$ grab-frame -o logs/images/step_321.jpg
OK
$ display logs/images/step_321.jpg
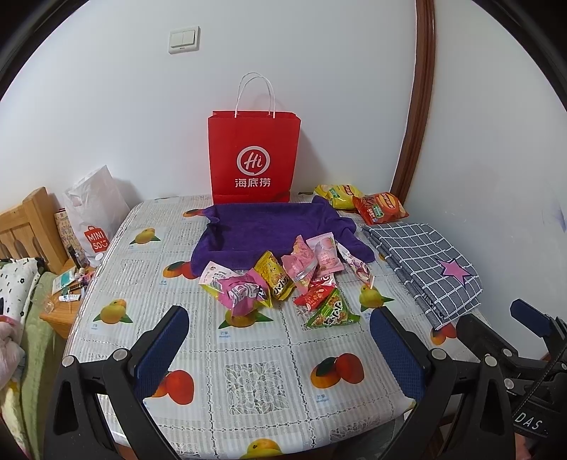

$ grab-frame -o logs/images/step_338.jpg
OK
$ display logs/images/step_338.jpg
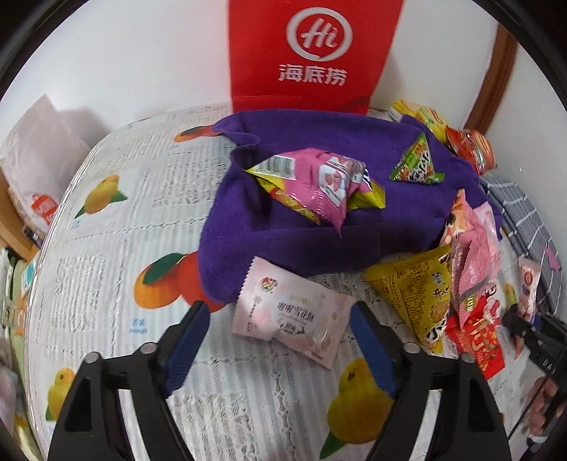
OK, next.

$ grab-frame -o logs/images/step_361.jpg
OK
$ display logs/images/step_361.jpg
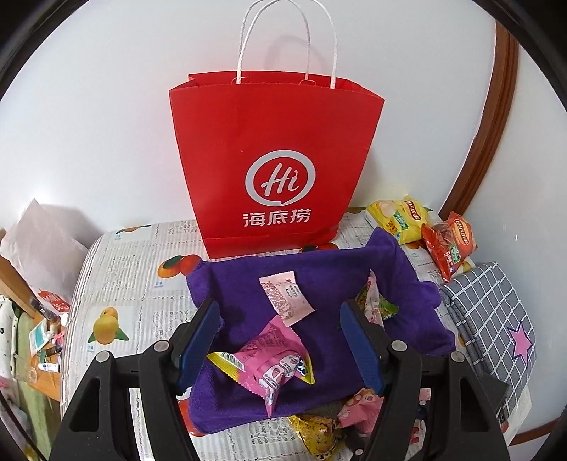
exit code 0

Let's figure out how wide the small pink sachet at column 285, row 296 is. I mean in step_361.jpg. Around 0.044 m
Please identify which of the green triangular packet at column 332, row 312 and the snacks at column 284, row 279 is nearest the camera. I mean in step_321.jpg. The green triangular packet
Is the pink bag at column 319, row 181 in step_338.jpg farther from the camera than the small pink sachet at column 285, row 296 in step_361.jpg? No
